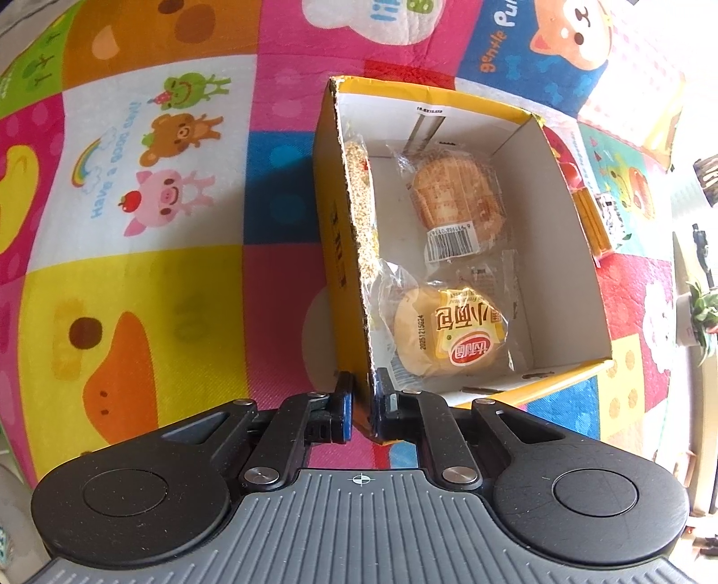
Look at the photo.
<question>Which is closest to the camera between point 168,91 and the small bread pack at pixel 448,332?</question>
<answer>the small bread pack at pixel 448,332</answer>
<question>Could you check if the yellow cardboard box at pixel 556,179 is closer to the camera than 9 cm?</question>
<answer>no</answer>
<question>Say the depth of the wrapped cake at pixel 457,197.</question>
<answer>around 21.4 cm</answer>
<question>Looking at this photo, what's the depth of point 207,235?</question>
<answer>around 19.7 cm</answer>
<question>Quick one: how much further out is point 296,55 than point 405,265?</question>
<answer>around 3.4 cm</answer>
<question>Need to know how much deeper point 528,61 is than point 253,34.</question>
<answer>around 5.6 cm</answer>
